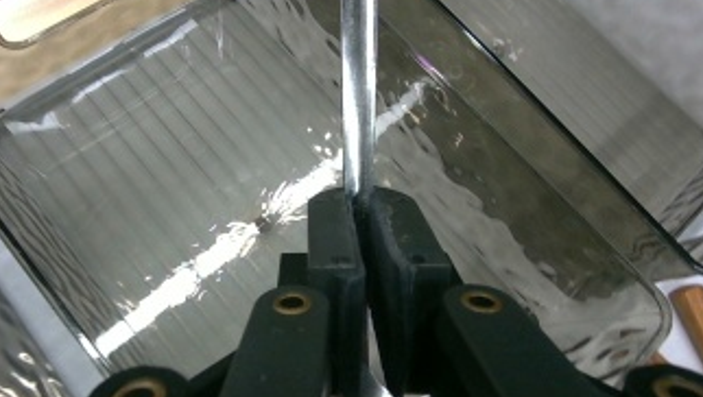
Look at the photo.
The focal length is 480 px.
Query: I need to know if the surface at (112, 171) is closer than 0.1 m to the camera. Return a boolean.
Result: false
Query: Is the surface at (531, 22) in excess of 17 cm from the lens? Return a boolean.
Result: true
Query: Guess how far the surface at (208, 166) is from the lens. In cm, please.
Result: around 23 cm
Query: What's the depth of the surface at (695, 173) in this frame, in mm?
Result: around 289 mm
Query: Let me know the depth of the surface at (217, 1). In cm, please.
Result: around 27 cm
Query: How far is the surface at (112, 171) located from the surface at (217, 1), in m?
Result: around 0.12 m
